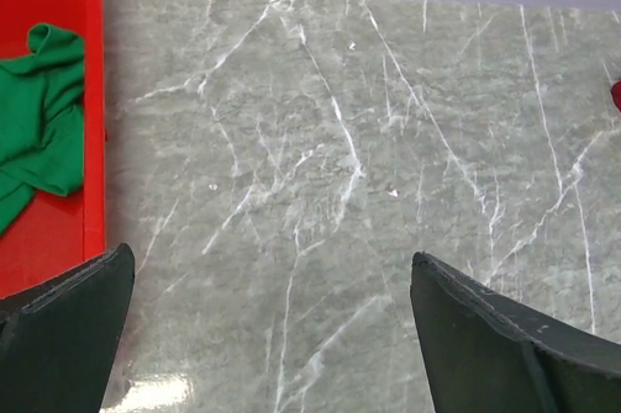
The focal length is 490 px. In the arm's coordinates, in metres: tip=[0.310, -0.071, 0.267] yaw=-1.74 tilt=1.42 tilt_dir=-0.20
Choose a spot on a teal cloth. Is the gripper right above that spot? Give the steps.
Teal cloth: at (8, 114)
Where the gripper would land: (217, 395)
Gap right in the image ~ -0.198 m
Gap up in the image ~ 0.211 m
Image right, in the arm's axes = (cos(yaw), sin(yaw)) = (cos(-1.74), sin(-1.74)) = (-0.168, -0.986)
Image up, in the arm's axes = (-sin(yaw), cos(yaw)) = (0.986, -0.168)
Move = gap right * image right + gap up * image up = -0.198 * (-0.168, -0.986) + 0.211 * (0.986, -0.168) = (0.241, 0.160) m
New position = tip + move = (0.310, -0.071) + (0.241, 0.160) = (0.551, 0.089) m
Length of the move = sqrt(0.241**2 + 0.160**2) = 0.289 m
Lined up (within 0.02 m)? 0.289 >= 0.02, so no
